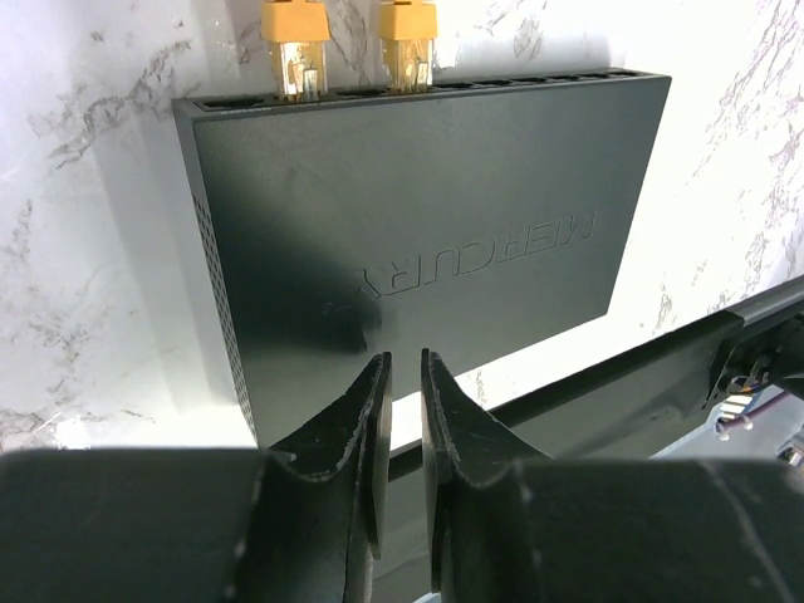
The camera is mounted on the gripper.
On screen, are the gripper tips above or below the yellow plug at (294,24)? below
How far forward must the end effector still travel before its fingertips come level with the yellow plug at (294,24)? 3.6 centimeters
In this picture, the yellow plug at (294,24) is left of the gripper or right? left
